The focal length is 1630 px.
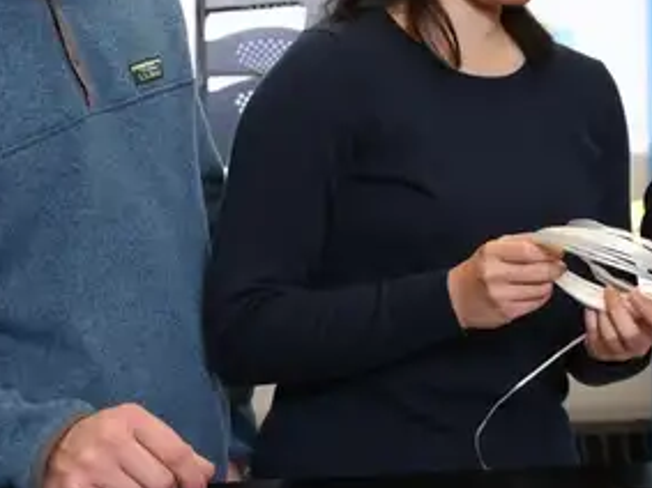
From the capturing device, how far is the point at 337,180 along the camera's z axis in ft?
4.97

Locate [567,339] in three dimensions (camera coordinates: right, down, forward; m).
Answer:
(0.24, 0.09, 1.59)

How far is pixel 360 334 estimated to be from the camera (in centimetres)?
142

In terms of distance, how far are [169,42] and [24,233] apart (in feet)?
0.94

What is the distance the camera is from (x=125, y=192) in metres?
1.44

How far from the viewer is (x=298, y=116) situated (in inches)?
59.1

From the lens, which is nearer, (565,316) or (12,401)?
(12,401)

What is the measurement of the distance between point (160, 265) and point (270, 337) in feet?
0.38

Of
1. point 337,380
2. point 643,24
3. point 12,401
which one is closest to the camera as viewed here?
point 12,401

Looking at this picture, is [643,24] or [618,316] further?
[643,24]

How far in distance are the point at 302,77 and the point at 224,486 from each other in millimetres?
420

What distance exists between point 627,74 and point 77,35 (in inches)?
122

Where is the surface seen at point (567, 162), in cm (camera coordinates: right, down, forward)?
(24, -8, 158)

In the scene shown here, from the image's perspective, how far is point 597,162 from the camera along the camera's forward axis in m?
1.62

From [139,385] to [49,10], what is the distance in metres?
0.34

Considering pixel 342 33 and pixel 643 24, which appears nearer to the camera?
pixel 342 33

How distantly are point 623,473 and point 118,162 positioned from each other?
0.51m

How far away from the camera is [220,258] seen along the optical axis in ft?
4.91

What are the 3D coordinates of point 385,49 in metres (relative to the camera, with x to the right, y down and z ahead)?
(0.06, -0.19, 1.55)

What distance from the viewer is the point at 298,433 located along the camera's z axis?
1530mm

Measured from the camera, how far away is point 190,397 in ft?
4.86

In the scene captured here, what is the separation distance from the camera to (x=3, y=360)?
4.56 feet

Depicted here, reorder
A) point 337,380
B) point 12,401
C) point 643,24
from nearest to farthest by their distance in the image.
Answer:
point 12,401 → point 337,380 → point 643,24
